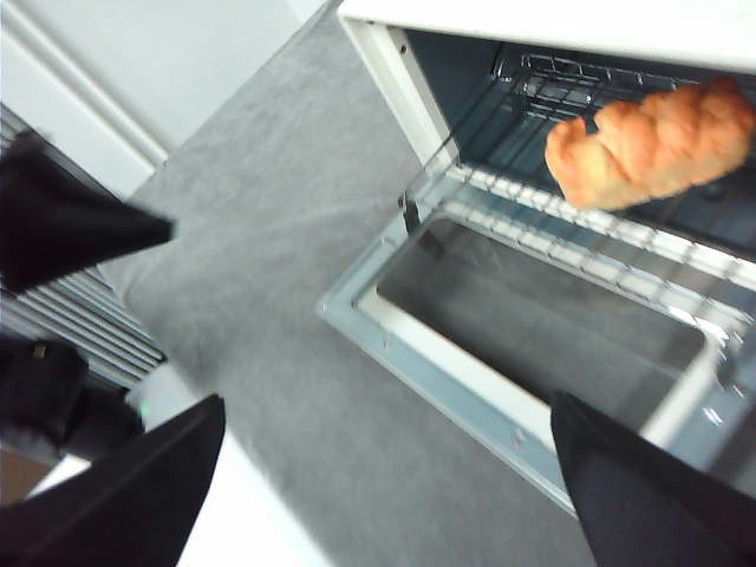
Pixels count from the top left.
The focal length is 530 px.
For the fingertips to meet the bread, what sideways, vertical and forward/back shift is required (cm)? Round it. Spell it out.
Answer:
right: fifteen centimetres, up: four centimetres, forward: nineteen centimetres
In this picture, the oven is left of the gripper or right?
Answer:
right
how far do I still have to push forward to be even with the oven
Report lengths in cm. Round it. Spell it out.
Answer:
twenty-eight centimetres
